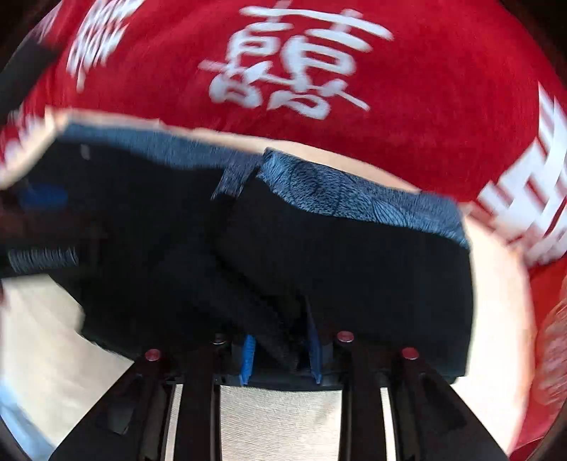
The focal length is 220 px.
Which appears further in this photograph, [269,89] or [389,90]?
[269,89]

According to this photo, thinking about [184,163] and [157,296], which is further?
[184,163]

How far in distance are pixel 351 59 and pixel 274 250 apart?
0.175 metres

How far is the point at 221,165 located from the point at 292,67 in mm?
115

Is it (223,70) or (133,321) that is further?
(223,70)

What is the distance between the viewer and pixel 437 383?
0.046m

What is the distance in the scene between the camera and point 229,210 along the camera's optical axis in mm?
168

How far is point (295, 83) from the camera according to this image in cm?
16.4

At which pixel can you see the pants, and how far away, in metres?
[337,269], 0.140 metres

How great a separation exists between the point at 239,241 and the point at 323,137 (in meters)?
0.142

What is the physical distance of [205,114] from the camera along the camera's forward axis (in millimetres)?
214

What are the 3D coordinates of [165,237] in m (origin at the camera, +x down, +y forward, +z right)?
(-0.002, 0.157, -0.089)

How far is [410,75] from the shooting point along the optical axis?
0.119 metres

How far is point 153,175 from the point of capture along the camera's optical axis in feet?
0.602

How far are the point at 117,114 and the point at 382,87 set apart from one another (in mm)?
353

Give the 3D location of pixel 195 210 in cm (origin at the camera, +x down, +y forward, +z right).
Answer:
(-2.4, 16.9, -6.7)

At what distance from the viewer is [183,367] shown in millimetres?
66

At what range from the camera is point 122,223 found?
15.8 centimetres
